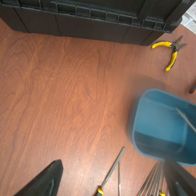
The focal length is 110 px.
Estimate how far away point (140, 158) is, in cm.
33.6
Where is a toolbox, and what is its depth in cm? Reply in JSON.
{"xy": [78, 16], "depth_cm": 21.5}
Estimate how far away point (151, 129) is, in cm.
35.0
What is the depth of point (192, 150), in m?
0.35
